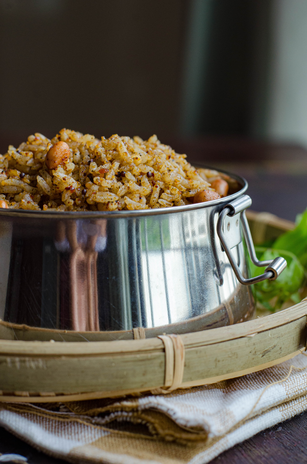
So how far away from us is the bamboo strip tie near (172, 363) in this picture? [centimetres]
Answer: ~25.4 cm
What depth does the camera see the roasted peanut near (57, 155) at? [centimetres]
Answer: ~29.1 cm
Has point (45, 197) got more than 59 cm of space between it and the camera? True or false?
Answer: false
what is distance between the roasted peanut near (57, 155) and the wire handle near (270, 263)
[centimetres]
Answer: ~10.5 cm
